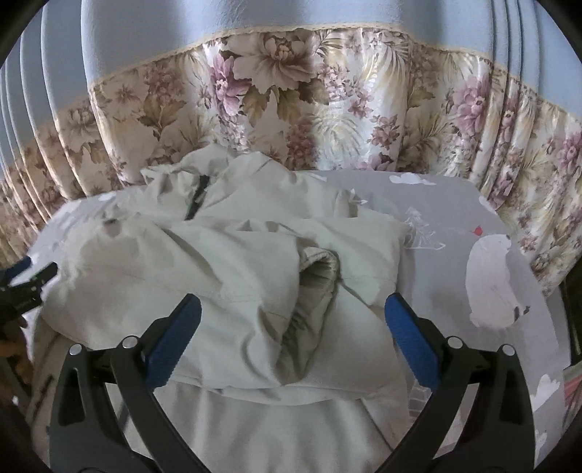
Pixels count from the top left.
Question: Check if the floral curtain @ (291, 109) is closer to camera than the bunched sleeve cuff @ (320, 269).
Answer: no

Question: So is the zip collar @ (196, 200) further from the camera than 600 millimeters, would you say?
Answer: no

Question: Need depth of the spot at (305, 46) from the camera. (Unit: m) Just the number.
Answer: 0.294

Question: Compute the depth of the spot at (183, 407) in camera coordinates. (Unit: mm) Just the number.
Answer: 112

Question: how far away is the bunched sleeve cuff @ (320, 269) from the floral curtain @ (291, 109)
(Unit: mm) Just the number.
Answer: 338

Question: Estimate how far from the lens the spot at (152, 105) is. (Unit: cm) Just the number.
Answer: 32.3

